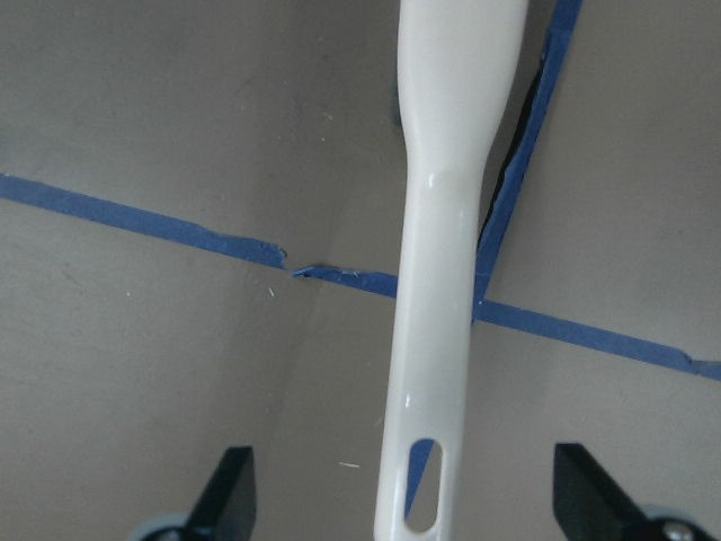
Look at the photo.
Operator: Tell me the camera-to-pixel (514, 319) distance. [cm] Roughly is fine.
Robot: Close to 23 cm.
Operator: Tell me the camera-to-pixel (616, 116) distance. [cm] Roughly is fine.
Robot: Close to 21 cm.
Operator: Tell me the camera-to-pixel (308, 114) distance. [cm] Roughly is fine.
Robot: Close to 21 cm.
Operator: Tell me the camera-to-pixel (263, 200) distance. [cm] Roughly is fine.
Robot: Close to 22 cm.
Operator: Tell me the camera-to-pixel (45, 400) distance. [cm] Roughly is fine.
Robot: Close to 24 cm.
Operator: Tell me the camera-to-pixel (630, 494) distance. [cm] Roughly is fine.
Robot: Close to 26 cm.
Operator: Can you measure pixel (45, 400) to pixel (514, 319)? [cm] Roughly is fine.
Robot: Approximately 21 cm.
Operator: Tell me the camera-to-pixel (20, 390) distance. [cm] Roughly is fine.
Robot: The depth is 23 cm.
